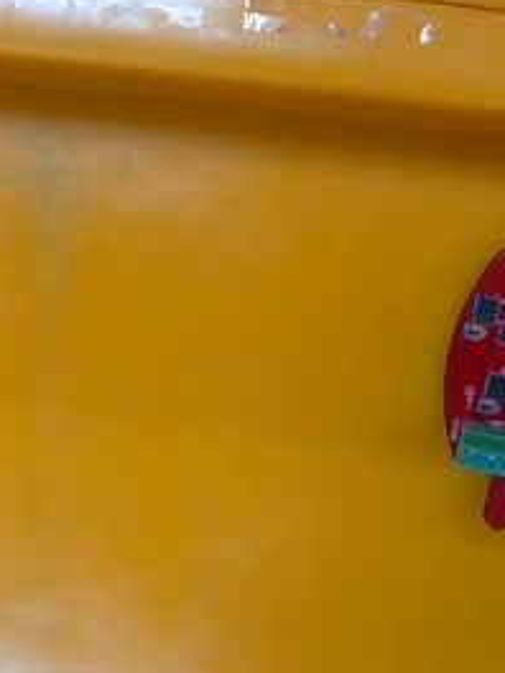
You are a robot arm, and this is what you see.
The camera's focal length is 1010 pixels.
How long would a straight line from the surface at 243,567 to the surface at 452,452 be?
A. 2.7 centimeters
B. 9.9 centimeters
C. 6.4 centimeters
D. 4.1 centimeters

C. 6.4 centimeters

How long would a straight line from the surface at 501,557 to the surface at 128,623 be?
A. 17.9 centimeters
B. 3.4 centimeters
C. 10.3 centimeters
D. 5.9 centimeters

C. 10.3 centimeters

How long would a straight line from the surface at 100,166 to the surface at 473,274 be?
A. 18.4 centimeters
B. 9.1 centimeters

B. 9.1 centimeters

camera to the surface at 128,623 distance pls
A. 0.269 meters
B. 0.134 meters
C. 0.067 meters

A. 0.269 meters

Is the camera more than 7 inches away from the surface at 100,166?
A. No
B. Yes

B. Yes

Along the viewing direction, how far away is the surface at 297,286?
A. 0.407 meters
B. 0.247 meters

B. 0.247 meters

